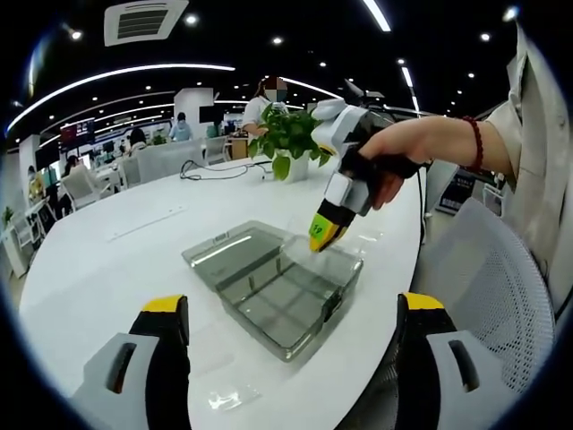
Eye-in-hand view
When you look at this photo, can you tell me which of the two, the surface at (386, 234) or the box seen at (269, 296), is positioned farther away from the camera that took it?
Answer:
the surface at (386, 234)
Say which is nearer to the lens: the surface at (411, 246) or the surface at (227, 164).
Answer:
the surface at (411, 246)
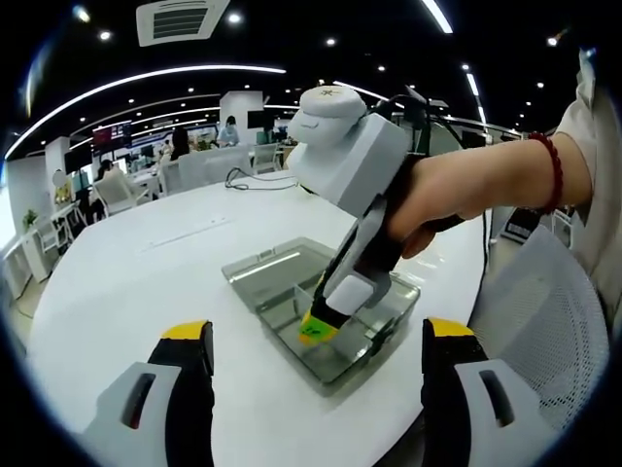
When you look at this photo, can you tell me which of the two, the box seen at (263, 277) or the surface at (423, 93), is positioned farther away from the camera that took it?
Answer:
the surface at (423, 93)
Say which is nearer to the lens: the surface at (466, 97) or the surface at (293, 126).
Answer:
the surface at (293, 126)
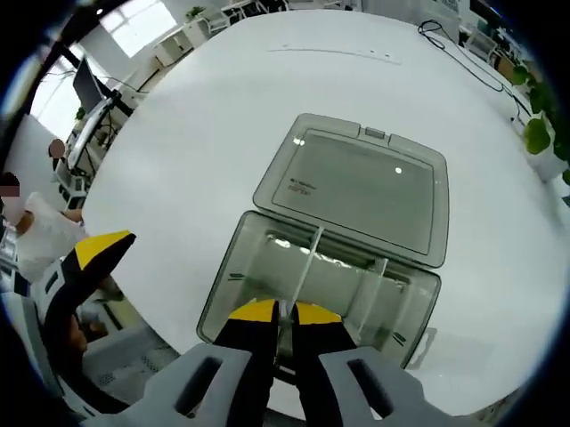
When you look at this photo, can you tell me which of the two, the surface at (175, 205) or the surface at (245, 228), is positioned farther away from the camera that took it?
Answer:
the surface at (175, 205)
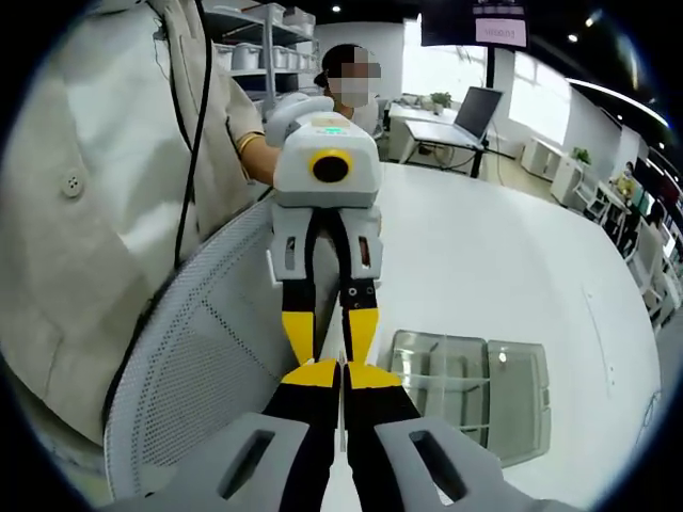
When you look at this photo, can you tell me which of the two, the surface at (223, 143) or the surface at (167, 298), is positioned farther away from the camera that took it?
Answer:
the surface at (223, 143)
